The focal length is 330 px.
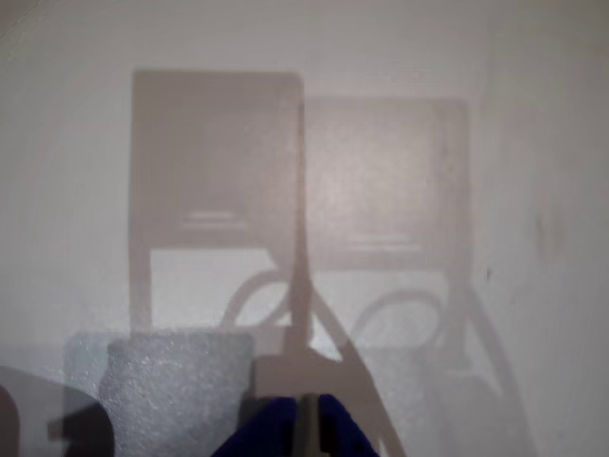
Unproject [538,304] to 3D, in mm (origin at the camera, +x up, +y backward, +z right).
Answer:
(-23, -105, 75)

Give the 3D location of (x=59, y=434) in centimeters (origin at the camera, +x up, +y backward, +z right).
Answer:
(-5.7, -9.2, -6.9)

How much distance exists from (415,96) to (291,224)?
57 mm

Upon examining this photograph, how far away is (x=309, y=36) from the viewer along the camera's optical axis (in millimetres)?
104

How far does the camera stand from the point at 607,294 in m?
0.107

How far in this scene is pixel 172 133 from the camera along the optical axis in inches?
3.89

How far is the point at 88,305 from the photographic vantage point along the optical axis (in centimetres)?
9.4

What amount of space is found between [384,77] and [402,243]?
5.3 centimetres

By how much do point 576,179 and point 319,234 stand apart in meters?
0.087

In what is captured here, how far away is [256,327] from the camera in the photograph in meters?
0.097

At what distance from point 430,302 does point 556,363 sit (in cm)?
4.6

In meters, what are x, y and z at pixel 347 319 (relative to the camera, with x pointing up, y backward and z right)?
(-0.026, -0.100, 0.014)

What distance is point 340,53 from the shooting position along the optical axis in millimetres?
105

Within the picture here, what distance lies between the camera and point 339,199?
0.333ft

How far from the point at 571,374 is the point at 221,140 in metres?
0.133

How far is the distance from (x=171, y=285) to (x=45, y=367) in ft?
0.136

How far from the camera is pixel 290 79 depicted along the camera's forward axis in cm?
10.3

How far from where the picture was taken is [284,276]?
9.9cm
